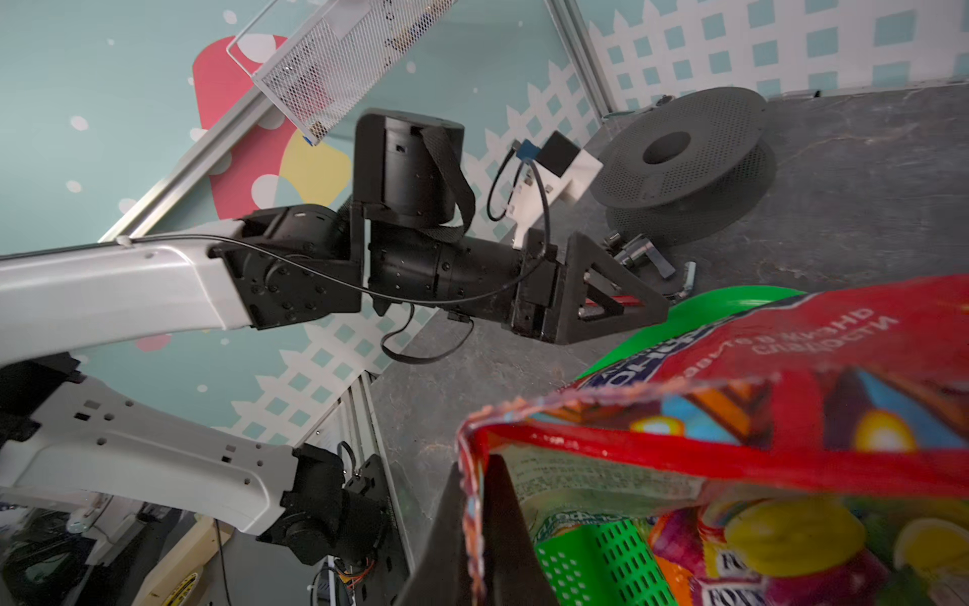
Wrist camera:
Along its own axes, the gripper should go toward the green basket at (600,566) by 86 millimeters right and 179 millimeters down.
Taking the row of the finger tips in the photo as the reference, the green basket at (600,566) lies below it.
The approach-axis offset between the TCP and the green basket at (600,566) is 72 millimeters.
